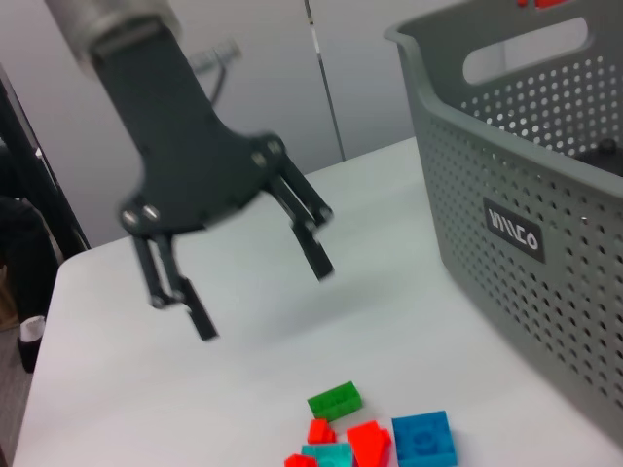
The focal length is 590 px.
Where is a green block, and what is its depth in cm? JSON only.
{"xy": [333, 399], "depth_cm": 37.0}
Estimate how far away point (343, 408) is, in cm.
36.5
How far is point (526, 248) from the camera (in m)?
0.307
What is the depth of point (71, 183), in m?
0.808
